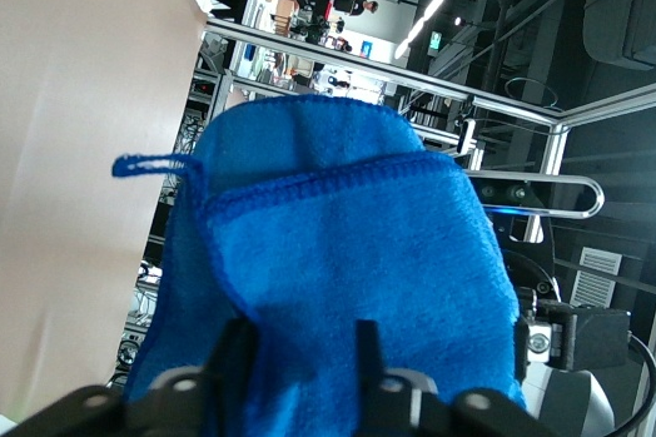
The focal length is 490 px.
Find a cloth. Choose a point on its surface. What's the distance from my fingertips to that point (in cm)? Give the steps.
Where the fingertips would meet: pixel (301, 365), depth: about 16.4 cm
Cloth: pixel (318, 221), depth: about 16.5 cm
Forward = object depth - fingertip depth = 16.5 - 16.4 = 0.1 cm
Right of the fingertips: about 0.6 cm
Down from the fingertips: about -4.9 cm
Total distance = sqrt(forward^2 + right^2 + down^2) = sqrt(0.1^2 + 0.6^2 + (-4.9)^2) = 4.9 cm
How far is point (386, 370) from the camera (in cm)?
12.7
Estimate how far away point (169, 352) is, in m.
0.157
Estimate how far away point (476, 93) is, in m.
1.403
